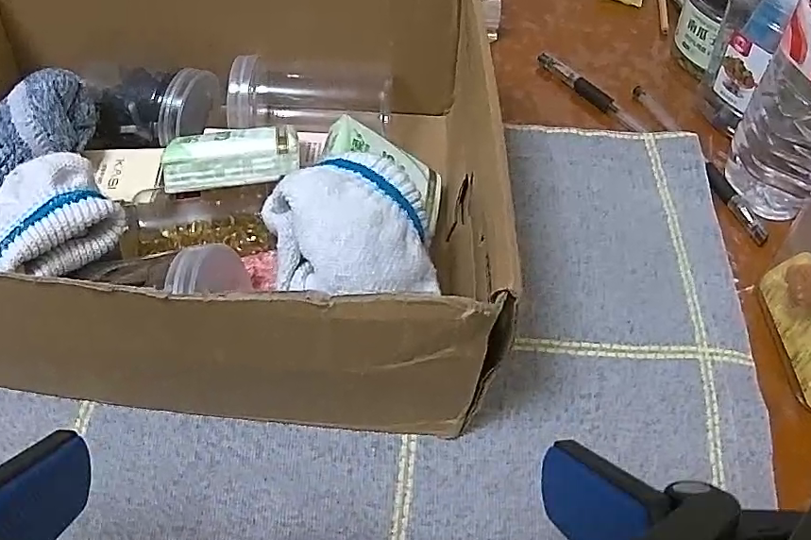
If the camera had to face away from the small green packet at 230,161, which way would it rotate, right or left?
Right.
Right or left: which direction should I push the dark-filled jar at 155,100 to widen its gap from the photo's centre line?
Left.
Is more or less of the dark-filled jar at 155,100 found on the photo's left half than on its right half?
More.
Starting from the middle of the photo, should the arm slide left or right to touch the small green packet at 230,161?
Left.
